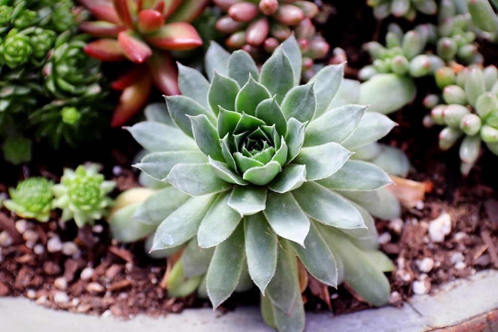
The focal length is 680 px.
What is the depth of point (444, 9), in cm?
26.7
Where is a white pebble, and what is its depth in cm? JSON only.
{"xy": [439, 227], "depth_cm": 26.3}
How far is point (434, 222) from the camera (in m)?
0.27
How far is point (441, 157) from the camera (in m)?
0.28
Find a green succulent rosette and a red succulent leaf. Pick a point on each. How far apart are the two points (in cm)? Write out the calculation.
Green succulent rosette: at (83, 194), depth ≈ 25.0 cm
Red succulent leaf: at (132, 99), depth ≈ 26.5 cm
Offset across the image ≈ 4.0 cm
Depth offset = 26.5 - 25.0 = 1.5 cm
Distance = √(offset across the image² + depth offset²) = √(4.0² + 1.5²) = 4.3 cm
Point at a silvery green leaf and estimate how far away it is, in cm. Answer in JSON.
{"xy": [226, 267], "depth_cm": 22.4}
